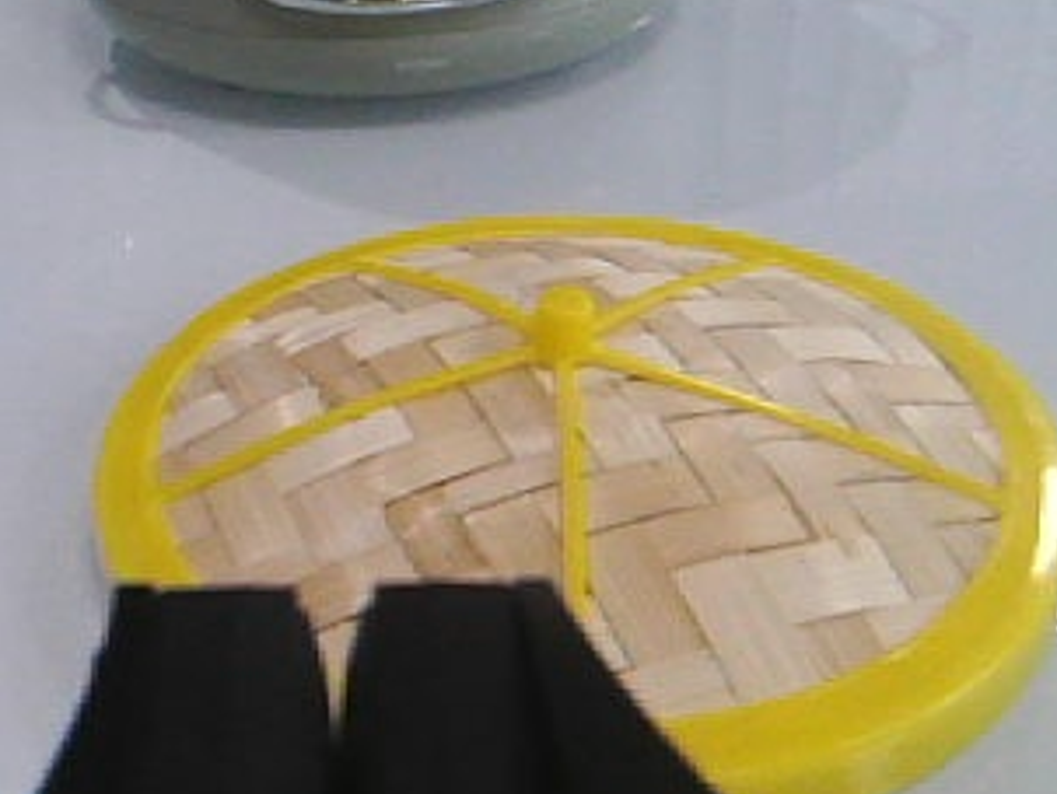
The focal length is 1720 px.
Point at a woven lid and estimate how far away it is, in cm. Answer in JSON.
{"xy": [792, 494], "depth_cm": 36.2}
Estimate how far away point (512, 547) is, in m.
0.350
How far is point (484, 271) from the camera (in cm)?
44.9
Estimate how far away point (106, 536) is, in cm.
38.2
